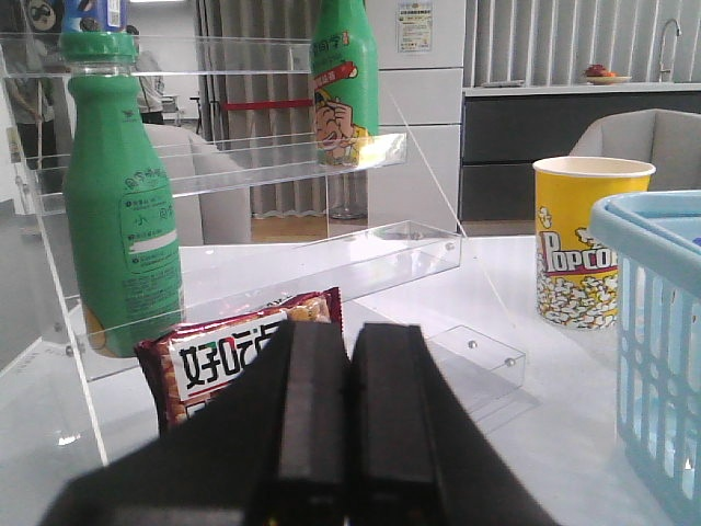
Taking depth into account, what's the distance between the red snack bag at [236, 355] and the popcorn cup at [586, 258]?
1. 12.6 centimetres 2. 26.9 centimetres 3. 18.4 centimetres 4. 39.3 centimetres
4

Taking depth into account, what's the distance between the point at [282, 446] and the point at [38, 453]?
1. 44.3 centimetres 2. 82.8 centimetres 3. 154.9 centimetres 4. 23.7 centimetres
1

Taking depth into account, what's the distance between the point at [559, 212] and the point at [538, 494]?
1. 18.3 centimetres 2. 29.8 centimetres
2

Taking depth into account, what's the distance between the point at [240, 178] and the point at [566, 467]?
1. 33.8 centimetres 2. 68.1 centimetres
1

Work out how far the red snack bag at [236, 355] is from the camera's viewpoint.
1. 13.2 centimetres 2. 21.2 centimetres 3. 55.2 centimetres 4. 34.2 centimetres
4

